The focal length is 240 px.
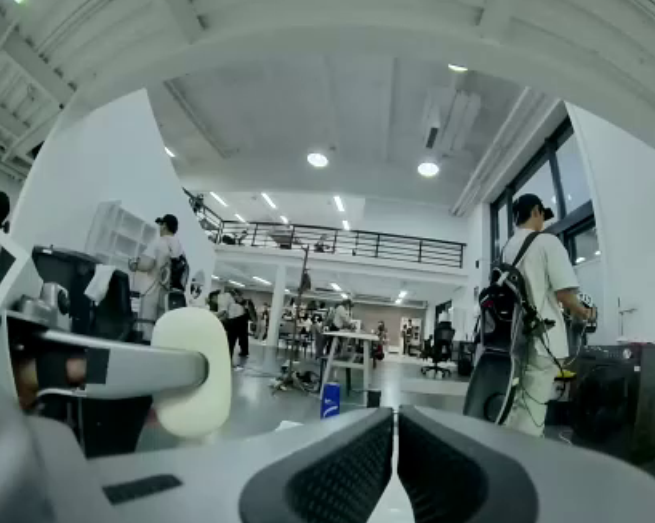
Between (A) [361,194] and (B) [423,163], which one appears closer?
(B) [423,163]

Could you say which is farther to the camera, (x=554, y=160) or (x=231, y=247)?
(x=231, y=247)

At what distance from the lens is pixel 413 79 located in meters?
3.972

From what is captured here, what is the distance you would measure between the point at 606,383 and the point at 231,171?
9378 millimetres

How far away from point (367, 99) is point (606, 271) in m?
5.372

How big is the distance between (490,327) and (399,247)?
583.5cm

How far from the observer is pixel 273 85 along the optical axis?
502.1 cm

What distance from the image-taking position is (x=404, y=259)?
6.512 meters

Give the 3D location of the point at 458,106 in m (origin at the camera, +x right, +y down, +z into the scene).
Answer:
(2.354, -3.145, 3.881)

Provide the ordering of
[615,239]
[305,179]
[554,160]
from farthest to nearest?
[305,179], [554,160], [615,239]

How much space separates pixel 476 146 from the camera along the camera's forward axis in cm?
464.3

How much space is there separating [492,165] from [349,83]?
357.7 centimetres

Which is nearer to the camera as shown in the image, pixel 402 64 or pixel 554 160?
pixel 554 160

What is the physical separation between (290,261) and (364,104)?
4.367 meters

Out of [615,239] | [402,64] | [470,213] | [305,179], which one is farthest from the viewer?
[305,179]

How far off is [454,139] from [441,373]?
528.8cm

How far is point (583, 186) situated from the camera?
2.183m

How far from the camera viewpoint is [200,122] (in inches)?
251.10

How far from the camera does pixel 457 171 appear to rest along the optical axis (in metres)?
5.596

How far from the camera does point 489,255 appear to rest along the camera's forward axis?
16.505ft

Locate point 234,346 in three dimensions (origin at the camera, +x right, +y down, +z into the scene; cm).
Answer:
(-202.4, 173.6, 502.5)

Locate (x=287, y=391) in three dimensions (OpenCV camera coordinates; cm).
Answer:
(-52.5, 148.9, 266.2)

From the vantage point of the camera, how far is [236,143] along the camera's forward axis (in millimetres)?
6986
